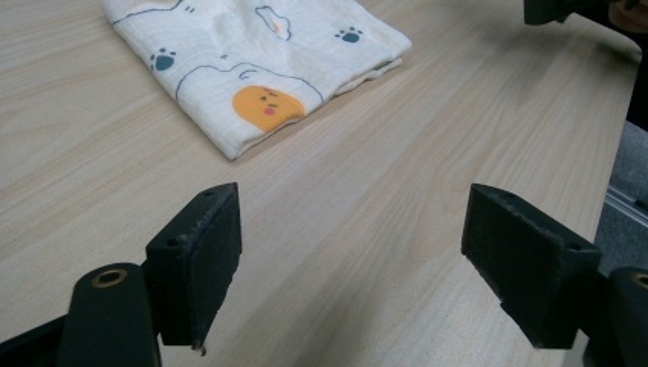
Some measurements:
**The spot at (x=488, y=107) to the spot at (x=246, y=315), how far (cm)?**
19.7 cm.

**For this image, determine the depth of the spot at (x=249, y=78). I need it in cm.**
18.4 cm.

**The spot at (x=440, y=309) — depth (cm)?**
13.8 cm.

